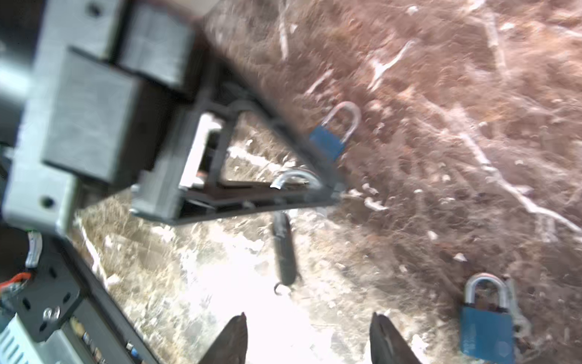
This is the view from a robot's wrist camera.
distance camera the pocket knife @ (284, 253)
9.6 in
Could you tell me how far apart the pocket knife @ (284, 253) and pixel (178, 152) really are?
6.8 in
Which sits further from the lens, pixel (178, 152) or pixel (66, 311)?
Pixel (66, 311)
